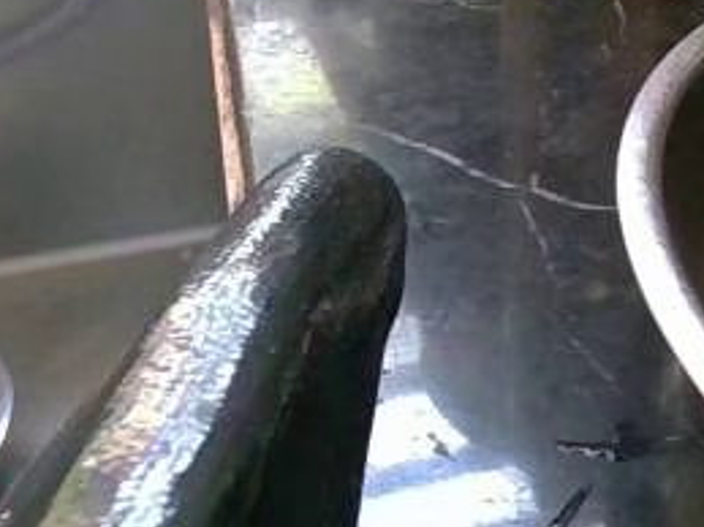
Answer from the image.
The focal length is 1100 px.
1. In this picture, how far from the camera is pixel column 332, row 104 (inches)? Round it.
10
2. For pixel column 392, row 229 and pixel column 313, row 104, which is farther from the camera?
pixel column 313, row 104
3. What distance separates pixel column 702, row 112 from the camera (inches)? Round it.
7
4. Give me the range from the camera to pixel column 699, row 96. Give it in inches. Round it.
7
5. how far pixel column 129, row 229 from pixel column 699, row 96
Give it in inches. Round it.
18
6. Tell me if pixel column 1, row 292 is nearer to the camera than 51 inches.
yes
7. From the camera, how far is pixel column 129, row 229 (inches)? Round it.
24
